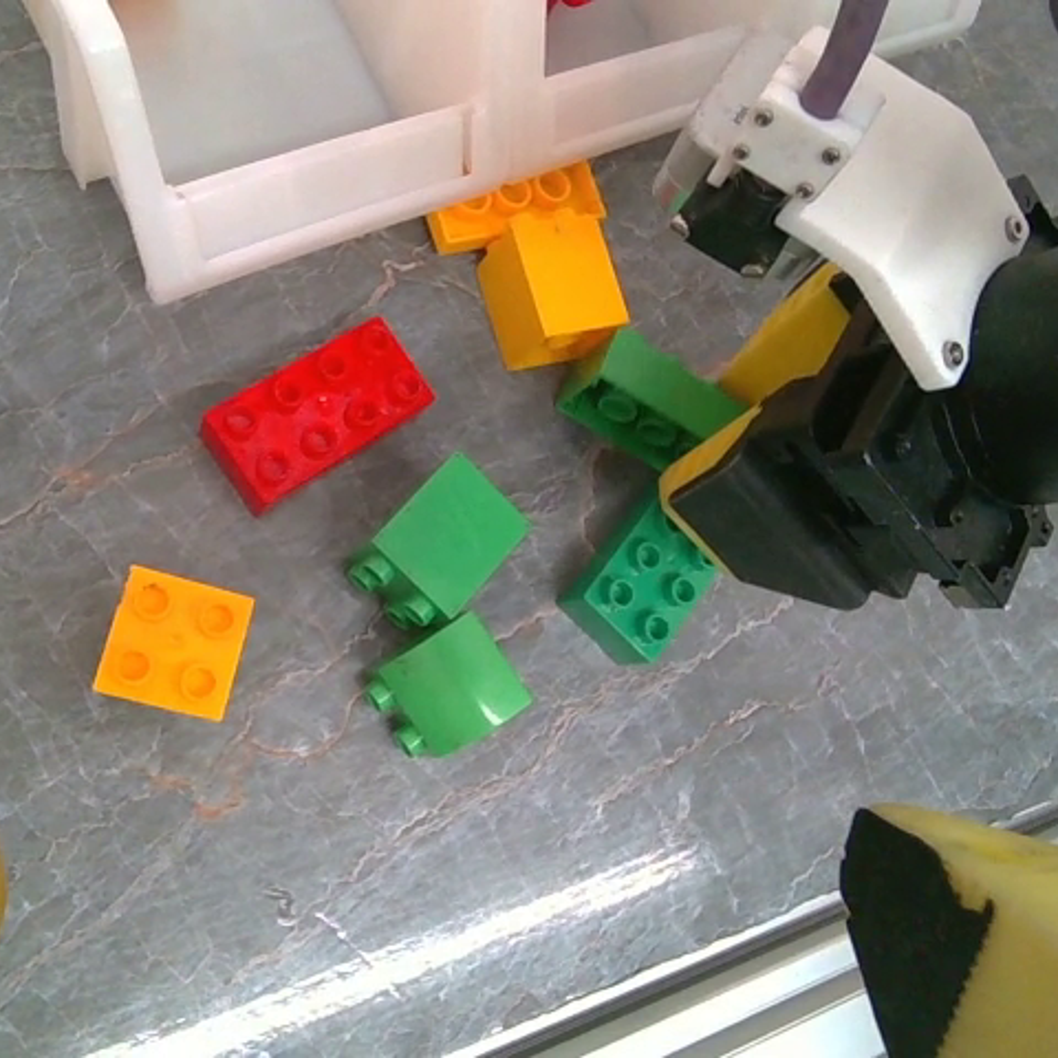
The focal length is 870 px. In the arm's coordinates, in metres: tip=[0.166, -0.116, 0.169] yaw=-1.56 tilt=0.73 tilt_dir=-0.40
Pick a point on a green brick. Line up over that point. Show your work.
Green brick: at (437, 552)
Where the gripper would land: (230, 766)
Gap right in the picture ≈ 0.053 m
Gap up in the picture ≈ 0.058 m
Picture right, in the arm's axes = (cos(yaw), sin(yaw)) = (cos(-1.56), sin(-1.56)) = (0.011, -1.000)
Picture up, in the arm's axes = (-sin(yaw), cos(yaw)) = (1.000, 0.011)
Move = gap right × picture right + gap up × picture up = 0.053 × (0.011, -1.000) + 0.058 × (1.000, 0.011) = (0.059, -0.052) m
Target = tip + move = (0.166, -0.116) + (0.059, -0.052) = (0.225, -0.168) m
Length of the move = √(0.059² + (-0.052)²) = 0.079 m
Lined up before the move (within 0.02 m)? 0.079 ≥ 0.02, so no
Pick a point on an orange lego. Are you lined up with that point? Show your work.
Orange lego: at (177, 638)
Where the gripper would land: (230, 766)
Gap right in the picture ≈ -0.019 m
Gap up in the picture ≈ 0.033 m
Picture right, in the arm's axes = (cos(yaw), sin(yaw)) = (cos(-1.56), sin(-1.56)) = (0.011, -1.000)
Picture up, in the arm's axes = (-sin(yaw), cos(yaw)) = (1.000, 0.011)
Move = gap right × picture right + gap up × picture up = -0.019 × (0.011, -1.000) + 0.033 × (1.000, 0.011) = (0.033, 0.019) m
Target = tip + move = (0.166, -0.116) + (0.033, 0.019) = (0.199, -0.097) m
Length of the move = √(0.033² + 0.019²) = 0.038 m
Lined up (within 0.02 m)? 0.038 ≥ 0.02, so no
